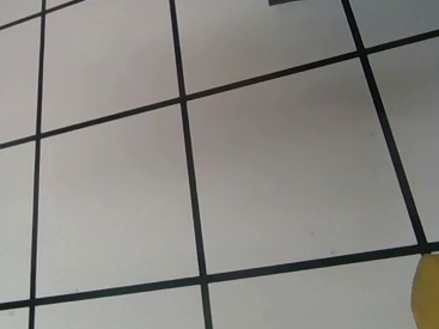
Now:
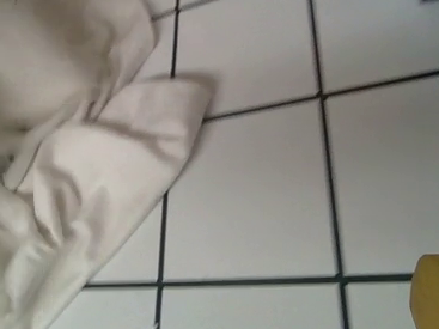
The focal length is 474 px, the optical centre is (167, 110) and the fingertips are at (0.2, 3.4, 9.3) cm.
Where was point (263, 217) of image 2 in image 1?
[131, 223]
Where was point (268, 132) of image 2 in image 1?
[134, 136]
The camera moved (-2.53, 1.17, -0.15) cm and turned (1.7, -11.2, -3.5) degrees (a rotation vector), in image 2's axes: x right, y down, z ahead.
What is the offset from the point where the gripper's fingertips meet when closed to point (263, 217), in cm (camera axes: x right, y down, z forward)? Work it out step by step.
Same point in image 1: (131, 223)
Lens distortion: small
Without the rotation = (131, 223) rotated by (-1.7, 11.2, 3.5) degrees = (217, 239)
Parallax in x = 217 - 263 = -46 px
Pixels from centre = 217 - 167 = 50 px
Depth = (focal length * move right - pixels from centre * move ahead) / parallax = (474 * (-2.53) - 50 * (-0.15)) / (-46) = (-1199.22 - (-7.5)) / (-46) = -1191.72 / (-46) = 25.9 cm
Right of the camera = (x - centre x) * depth / focal length = (263 - 167) * 25.9 / 474 = 5.2 cm
Down from the camera = (y - centre y) * depth / focal length = (217 - 110) * 25.9 / 474 = 5.8 cm
From the fingertips = (right, down, depth) - fingertips = (5.2, 5.8, 25.9) - (0.2, 3.4, 9.3) = (5.0, 2.4, 16.6) cm
Between the fingers? no
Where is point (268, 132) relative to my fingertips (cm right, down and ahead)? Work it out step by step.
Same point in image 1: (134, 136)
Lens distortion: small
Without the rotation = (134, 136) rotated by (-1.7, 11.2, 3.5) degrees = (225, 151)
Parallax in x = 225 - 268 = -43 px
Pixels from centre = 225 - 167 = 58 px
Depth = (focal length * move right - pixels from centre * move ahead) / parallax = (474 * (-2.53) - 58 * (-0.15)) / (-43) = (-1199.22 - (-8.7)) / (-43) = -1190.52 / (-43) = 27.7 cm
Right of the camera = (x - centre x) * depth / focal length = (268 - 167) * 27.7 / 474 = 5.9 cm
Down from the camera = (y - centre y) * depth / focal length = (132 - 110) * 27.7 / 474 = 1.3 cm
From the fingertips = (right, down, depth) - fingertips = (5.9, 1.3, 27.7) - (0.2, 3.4, 9.3) = (5.7, -2.1, 18.4) cm
Between the fingers? no
